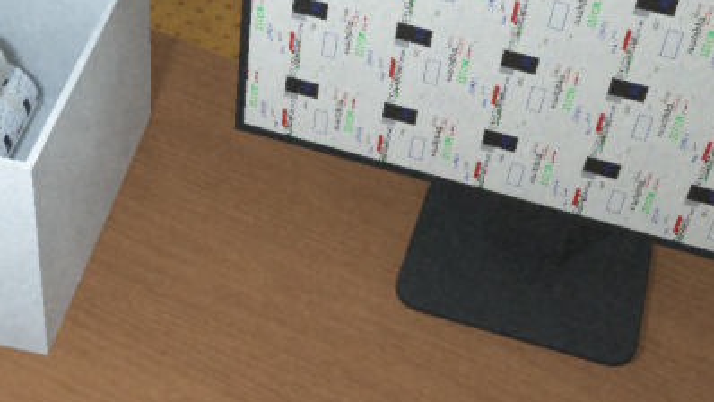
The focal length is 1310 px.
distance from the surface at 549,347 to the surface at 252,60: 0.360 m
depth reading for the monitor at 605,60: 1.023 m
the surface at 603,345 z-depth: 1.155 m
